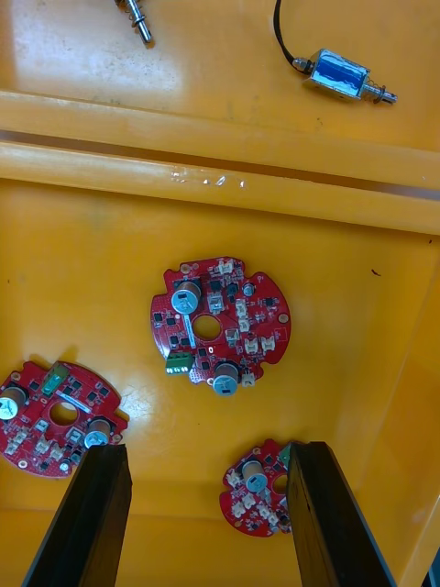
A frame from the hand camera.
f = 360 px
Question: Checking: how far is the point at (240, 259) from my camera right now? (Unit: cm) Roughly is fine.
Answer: About 23cm.

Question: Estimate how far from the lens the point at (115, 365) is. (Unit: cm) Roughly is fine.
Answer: About 25cm.

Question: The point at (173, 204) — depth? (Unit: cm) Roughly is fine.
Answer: About 22cm.

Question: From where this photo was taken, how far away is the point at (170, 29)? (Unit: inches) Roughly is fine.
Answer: About 7in.

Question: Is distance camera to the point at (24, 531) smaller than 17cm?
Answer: No.

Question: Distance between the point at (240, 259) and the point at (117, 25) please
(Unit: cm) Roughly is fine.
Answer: About 14cm.

